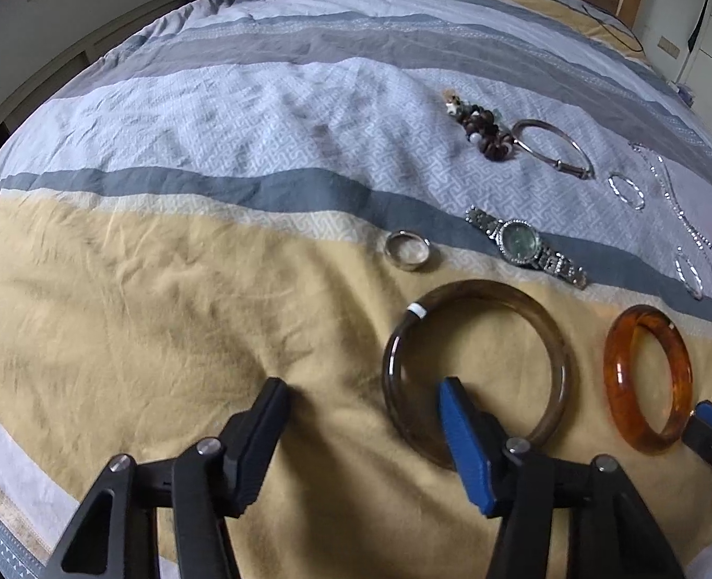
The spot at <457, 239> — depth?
14.3 centimeters
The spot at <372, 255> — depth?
13.6 centimeters
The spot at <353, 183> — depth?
15.7 centimeters
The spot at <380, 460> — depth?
9.3 centimeters
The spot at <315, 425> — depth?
9.9 centimeters
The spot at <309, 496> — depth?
8.8 centimeters
